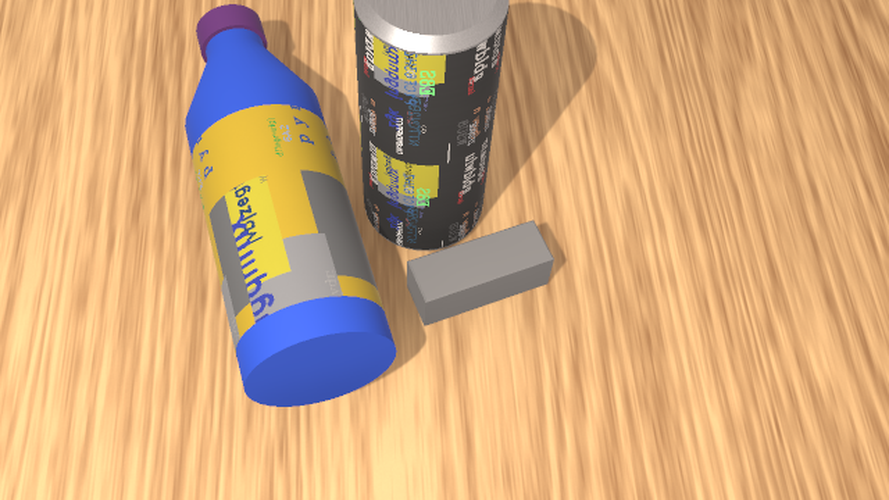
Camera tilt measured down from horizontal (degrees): 59
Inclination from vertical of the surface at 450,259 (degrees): 90
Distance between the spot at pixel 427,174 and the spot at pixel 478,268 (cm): 4.9
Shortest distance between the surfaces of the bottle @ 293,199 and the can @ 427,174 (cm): 0.9
